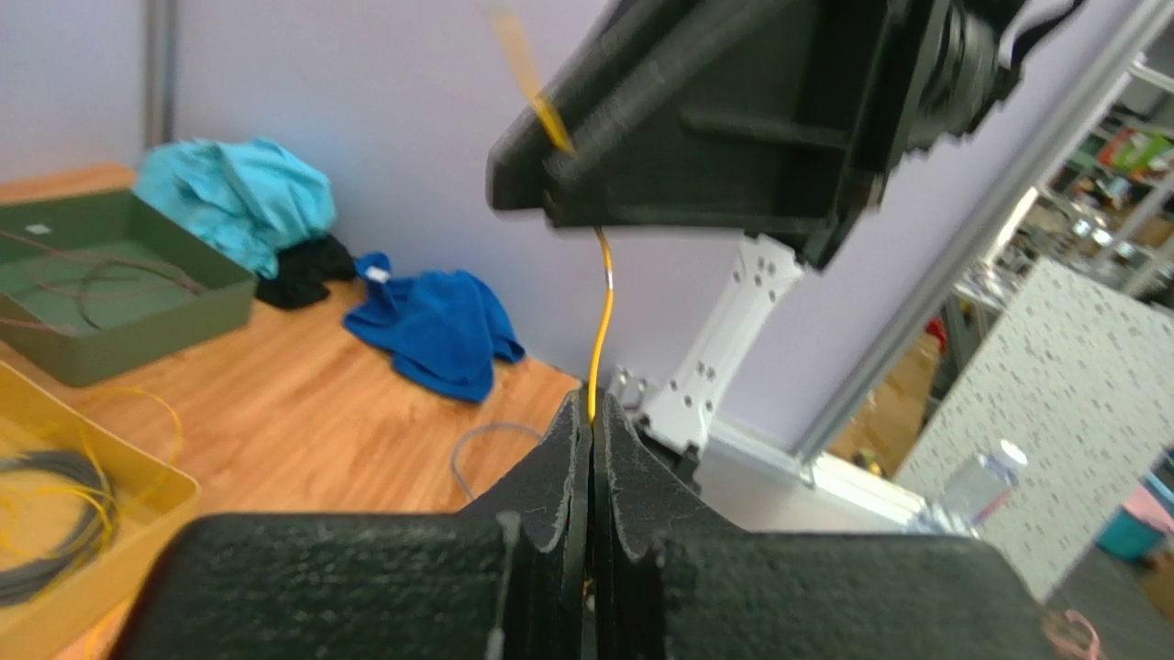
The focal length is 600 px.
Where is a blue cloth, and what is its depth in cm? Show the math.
Pixel: (242, 193)
Endpoints: (167, 145), (311, 239)
Span in pixels = √((311 − 167)² + (239 − 145)²) = 172 px
True span ≈ 20.7 cm
Depth = focal length × true span / span in pixels = 600 × 20.7 / 172 = 72.2 cm
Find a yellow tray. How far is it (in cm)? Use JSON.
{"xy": [42, 624], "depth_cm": 33.2}
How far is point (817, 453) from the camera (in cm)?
85.5
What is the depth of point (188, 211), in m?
0.680
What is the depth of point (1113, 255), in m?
3.169
